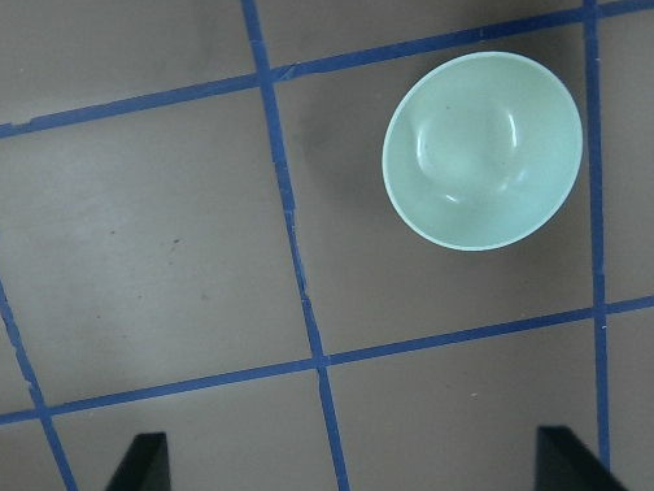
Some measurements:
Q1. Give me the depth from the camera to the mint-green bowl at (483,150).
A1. about 0.458 meters

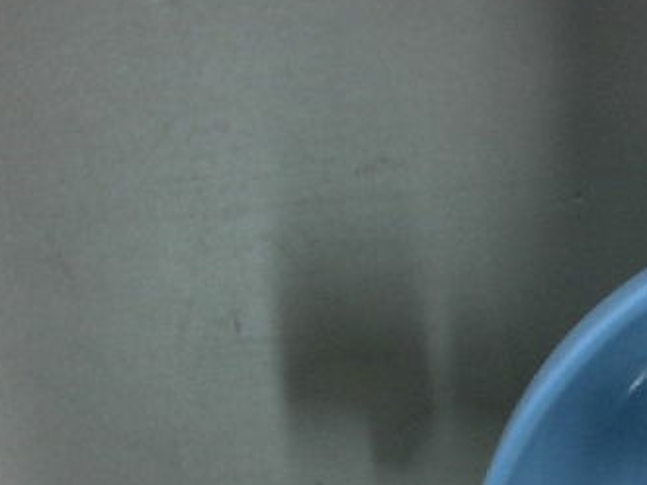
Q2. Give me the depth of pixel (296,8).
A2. about 0.182 meters

